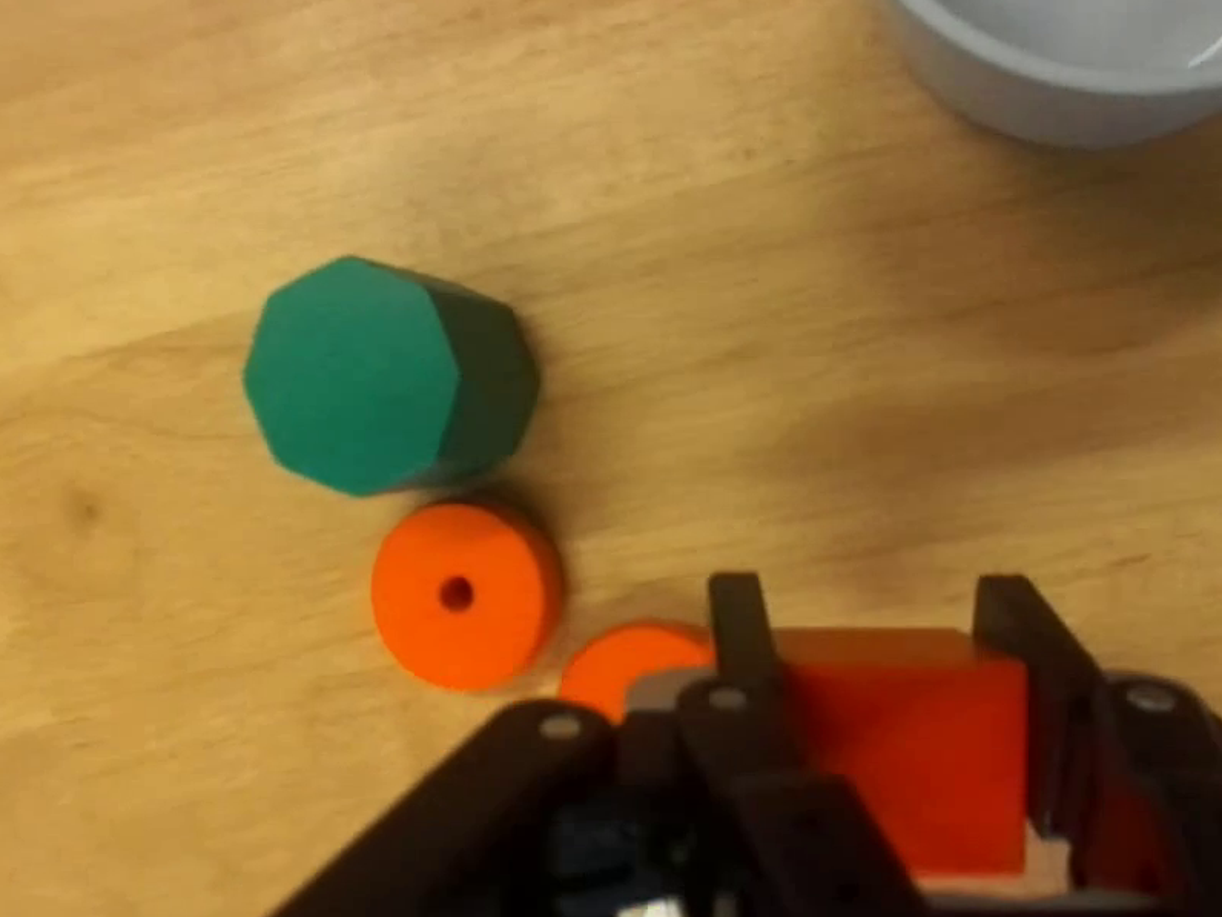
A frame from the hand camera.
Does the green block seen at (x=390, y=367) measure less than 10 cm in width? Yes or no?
Yes.
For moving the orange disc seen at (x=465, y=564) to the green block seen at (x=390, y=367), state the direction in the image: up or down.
Up.
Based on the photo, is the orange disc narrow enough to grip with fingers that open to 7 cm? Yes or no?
Yes.
